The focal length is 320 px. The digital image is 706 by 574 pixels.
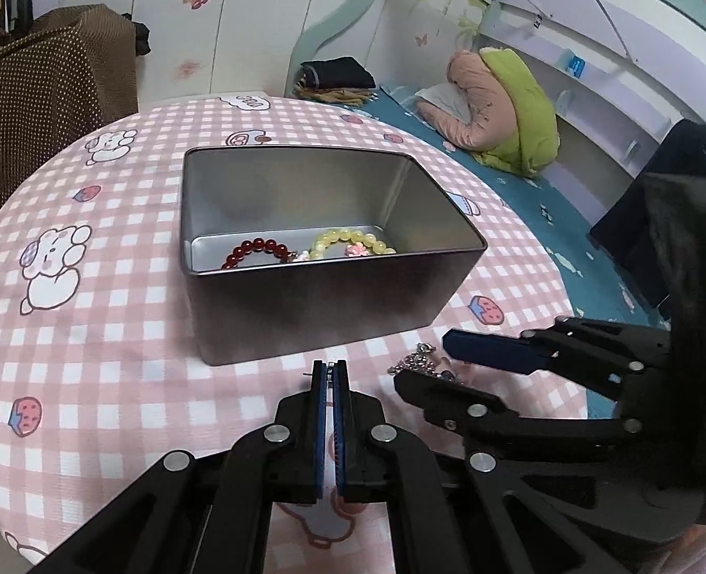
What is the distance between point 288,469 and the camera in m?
0.068

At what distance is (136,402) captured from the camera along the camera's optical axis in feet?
0.386

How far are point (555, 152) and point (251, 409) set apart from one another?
64.78 inches

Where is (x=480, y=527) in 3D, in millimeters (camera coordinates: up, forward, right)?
(-50, 49, 28)

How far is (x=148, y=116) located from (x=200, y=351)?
0.343m

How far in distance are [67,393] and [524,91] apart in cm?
167.2

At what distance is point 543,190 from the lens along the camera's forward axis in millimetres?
1348

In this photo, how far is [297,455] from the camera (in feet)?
0.237

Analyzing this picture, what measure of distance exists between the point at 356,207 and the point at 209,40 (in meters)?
1.397

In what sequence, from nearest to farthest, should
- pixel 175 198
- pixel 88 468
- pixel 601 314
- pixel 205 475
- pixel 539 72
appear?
pixel 205 475 < pixel 88 468 < pixel 175 198 < pixel 601 314 < pixel 539 72

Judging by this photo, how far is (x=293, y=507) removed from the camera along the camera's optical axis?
0.367 feet

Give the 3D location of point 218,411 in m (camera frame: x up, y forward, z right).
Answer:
(-0.057, 0.130, -0.061)

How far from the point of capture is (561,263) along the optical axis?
36.10 inches

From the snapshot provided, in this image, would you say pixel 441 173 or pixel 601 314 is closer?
pixel 441 173

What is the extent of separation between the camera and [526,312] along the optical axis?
237mm

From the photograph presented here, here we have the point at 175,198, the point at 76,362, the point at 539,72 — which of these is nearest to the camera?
the point at 76,362

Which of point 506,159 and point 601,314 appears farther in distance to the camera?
point 506,159

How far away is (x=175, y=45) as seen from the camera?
0.905 metres

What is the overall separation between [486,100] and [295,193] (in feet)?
4.508

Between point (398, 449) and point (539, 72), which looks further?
point (539, 72)

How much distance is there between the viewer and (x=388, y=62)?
144.8cm

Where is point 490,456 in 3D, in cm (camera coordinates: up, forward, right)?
(-4.2, 6.7, 3.5)

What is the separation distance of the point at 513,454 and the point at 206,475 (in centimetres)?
9.1
